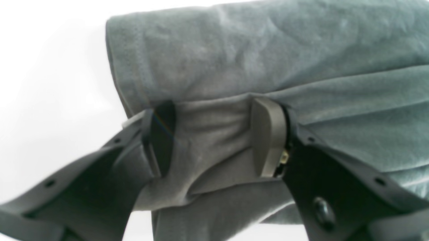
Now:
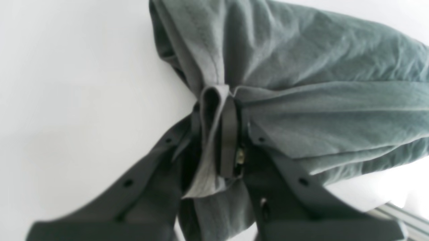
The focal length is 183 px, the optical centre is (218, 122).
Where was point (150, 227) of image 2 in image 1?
on the gripper
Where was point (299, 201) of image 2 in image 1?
on the gripper
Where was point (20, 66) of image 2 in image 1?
[63, 121]
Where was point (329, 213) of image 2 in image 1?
on the gripper
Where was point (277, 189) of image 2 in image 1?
on the gripper
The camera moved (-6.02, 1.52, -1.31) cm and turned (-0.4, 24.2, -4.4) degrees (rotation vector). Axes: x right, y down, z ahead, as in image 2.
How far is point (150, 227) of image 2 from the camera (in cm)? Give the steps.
In image 1: it moves with the camera, so can't triangulate
Estimated depth: about 4.1 cm
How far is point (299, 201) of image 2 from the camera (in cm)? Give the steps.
In image 1: it moves with the camera, so can't triangulate
Estimated depth: about 5.3 cm
